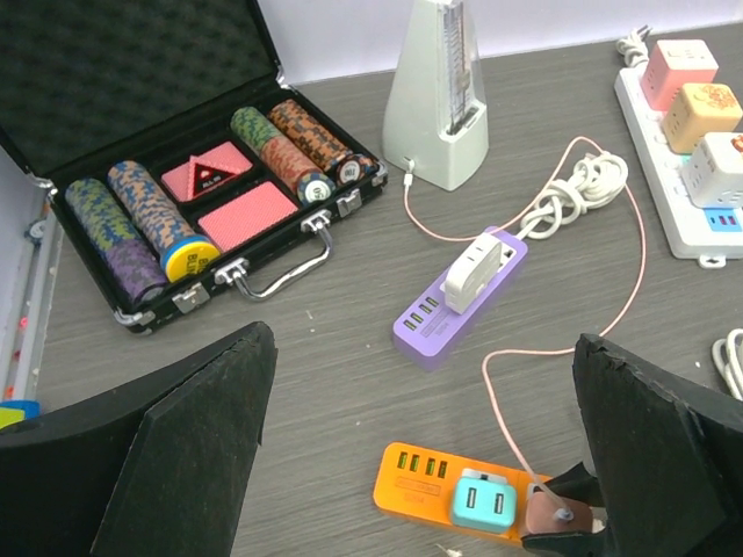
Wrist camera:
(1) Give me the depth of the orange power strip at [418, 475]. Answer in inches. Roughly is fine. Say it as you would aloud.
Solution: Fifteen inches.
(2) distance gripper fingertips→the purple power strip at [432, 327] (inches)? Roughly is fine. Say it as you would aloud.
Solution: Twelve inches.
